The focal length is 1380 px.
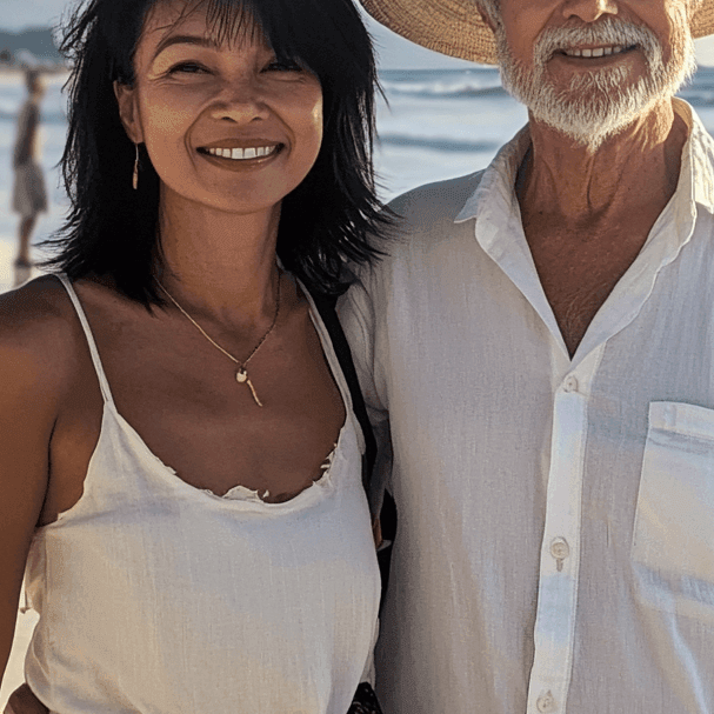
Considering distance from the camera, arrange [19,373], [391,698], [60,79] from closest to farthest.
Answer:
1. [19,373]
2. [391,698]
3. [60,79]

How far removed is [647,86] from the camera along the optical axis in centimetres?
234

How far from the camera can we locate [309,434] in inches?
87.0

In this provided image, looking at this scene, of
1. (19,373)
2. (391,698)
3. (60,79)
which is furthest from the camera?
(60,79)

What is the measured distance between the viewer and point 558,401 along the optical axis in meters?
2.15

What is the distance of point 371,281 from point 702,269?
0.60 metres

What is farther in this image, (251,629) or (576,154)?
(576,154)

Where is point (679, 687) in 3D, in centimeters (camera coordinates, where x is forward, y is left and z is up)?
(210, -49, -50)

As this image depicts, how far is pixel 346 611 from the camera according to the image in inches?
81.2

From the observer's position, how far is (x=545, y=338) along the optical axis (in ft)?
7.27

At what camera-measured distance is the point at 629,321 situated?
2174 mm

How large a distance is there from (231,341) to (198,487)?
0.34 metres

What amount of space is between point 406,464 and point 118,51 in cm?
83

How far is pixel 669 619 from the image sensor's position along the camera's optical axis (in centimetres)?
210

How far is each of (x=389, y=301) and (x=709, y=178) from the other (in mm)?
584

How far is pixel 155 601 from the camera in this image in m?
1.97

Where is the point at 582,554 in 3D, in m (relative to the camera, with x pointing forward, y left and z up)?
(2.13, -0.35, -0.31)

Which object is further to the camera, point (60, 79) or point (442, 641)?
point (60, 79)

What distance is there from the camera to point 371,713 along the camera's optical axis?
83.6 inches

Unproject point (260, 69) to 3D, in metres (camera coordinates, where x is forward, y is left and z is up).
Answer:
(2.21, 0.15, 0.46)

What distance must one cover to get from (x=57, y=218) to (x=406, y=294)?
11.7 meters

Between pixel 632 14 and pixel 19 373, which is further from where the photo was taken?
pixel 632 14

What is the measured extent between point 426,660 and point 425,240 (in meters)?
0.72
